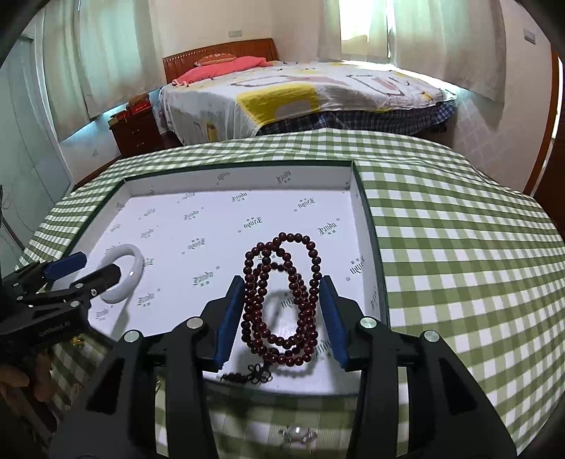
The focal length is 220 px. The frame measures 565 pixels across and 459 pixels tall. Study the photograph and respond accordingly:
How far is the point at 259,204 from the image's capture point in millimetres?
230

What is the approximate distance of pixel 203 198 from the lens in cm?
25.1

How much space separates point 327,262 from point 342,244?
0.024 metres

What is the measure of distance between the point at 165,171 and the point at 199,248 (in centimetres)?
13.5

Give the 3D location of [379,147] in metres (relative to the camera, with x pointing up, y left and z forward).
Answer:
(0.149, -0.179, 0.354)

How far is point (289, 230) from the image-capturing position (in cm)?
20.0

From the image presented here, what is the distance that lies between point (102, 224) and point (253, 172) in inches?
8.96

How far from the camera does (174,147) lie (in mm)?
1794

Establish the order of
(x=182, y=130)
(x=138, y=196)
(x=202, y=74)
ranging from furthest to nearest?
1. (x=202, y=74)
2. (x=182, y=130)
3. (x=138, y=196)

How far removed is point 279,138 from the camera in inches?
15.59

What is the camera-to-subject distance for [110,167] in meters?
0.486

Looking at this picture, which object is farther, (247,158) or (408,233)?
(247,158)

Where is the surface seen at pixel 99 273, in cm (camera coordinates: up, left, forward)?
(-3.6, 14.6, 12.5)

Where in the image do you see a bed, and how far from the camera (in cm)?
(300, 92), 47.0 cm

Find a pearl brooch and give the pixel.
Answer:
[297,433]

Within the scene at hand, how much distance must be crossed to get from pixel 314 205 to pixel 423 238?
11.7 centimetres

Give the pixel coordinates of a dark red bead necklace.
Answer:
(283,300)

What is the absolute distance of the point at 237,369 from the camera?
0.384 ft

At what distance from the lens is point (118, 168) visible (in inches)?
18.07

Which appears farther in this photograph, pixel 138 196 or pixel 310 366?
pixel 138 196
